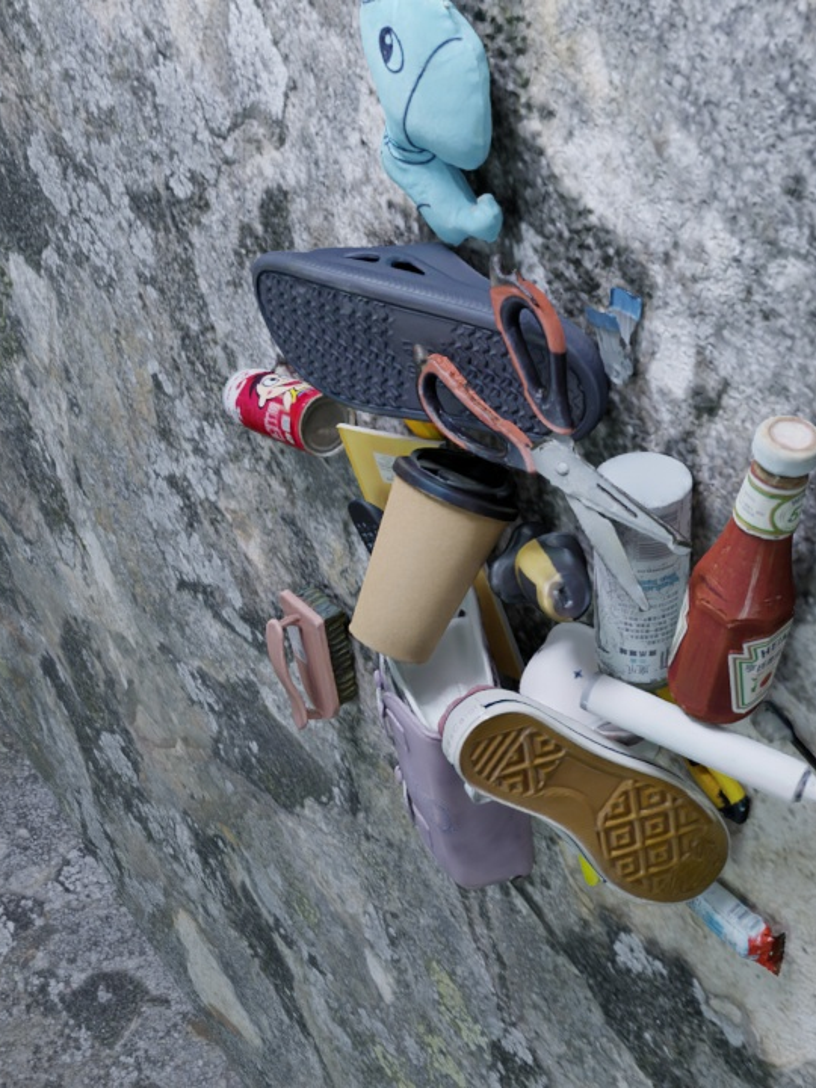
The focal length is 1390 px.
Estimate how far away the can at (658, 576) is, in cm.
84.3
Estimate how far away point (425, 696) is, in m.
1.00
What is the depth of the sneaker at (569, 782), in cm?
90.5
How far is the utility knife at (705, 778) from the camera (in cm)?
92.4
